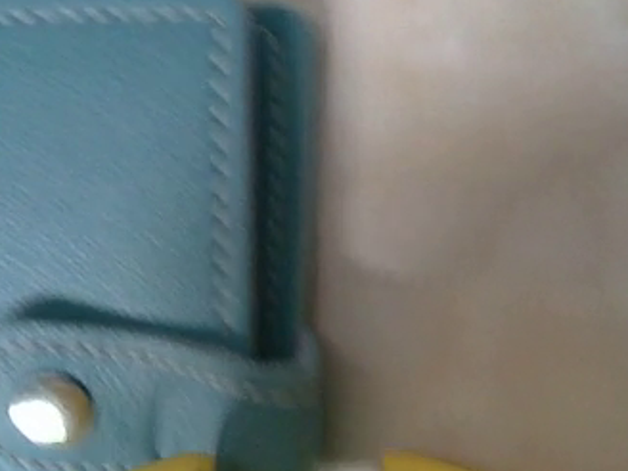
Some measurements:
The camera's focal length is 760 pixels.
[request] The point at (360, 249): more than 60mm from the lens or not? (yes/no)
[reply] Yes.
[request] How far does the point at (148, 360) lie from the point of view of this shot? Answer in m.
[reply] 0.093m.
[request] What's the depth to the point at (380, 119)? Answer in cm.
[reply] 9.1cm.
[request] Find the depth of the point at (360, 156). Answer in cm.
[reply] 9.3cm.
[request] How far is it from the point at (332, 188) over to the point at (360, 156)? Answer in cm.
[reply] 0.6cm.
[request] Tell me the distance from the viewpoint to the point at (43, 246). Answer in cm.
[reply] 9.3cm.
